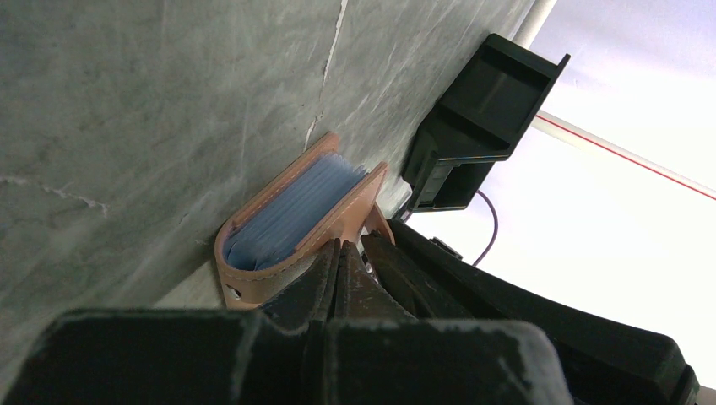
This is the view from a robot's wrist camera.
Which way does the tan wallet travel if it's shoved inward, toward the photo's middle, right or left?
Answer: right
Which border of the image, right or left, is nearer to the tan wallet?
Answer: left
